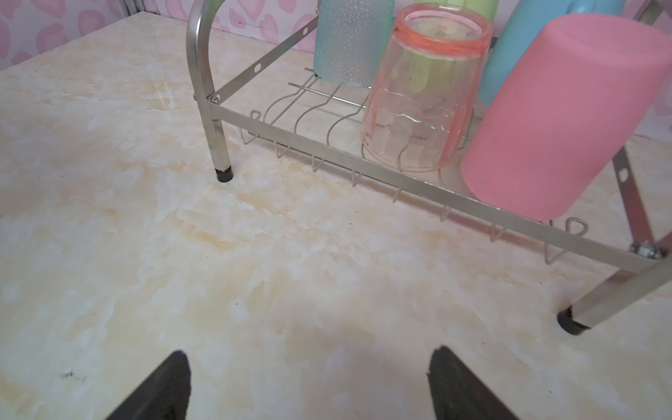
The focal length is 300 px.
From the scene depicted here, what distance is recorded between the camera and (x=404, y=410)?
0.189 m

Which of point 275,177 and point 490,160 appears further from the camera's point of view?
point 275,177

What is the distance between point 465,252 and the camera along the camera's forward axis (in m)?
0.264

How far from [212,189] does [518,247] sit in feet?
0.929

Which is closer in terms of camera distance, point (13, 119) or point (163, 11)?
point (13, 119)

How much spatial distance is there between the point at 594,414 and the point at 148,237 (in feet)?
1.101

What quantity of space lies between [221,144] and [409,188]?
0.171 metres

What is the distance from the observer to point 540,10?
24.9cm

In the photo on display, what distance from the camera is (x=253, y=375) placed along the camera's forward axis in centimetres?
19.0

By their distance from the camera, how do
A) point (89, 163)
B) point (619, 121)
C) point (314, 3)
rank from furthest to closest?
point (314, 3) → point (89, 163) → point (619, 121)

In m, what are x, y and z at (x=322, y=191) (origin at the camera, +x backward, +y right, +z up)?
(-0.292, -0.015, 0.017)

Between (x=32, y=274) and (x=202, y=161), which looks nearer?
(x=32, y=274)

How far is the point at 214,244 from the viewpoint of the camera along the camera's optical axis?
24.4 cm

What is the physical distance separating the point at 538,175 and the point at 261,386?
0.213 meters

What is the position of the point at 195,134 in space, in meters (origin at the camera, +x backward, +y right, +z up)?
(-0.327, -0.165, 0.083)

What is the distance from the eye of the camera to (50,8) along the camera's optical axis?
18.18 inches

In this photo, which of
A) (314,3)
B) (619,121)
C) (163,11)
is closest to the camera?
(619,121)

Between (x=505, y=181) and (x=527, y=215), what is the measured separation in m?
0.029

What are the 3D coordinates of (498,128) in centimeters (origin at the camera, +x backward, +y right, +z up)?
(-20.1, 10.5, 5.0)

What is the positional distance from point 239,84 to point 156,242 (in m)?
0.149

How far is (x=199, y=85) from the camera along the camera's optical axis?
0.720 feet

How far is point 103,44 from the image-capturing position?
446 millimetres

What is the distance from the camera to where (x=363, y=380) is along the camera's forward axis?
0.197 metres
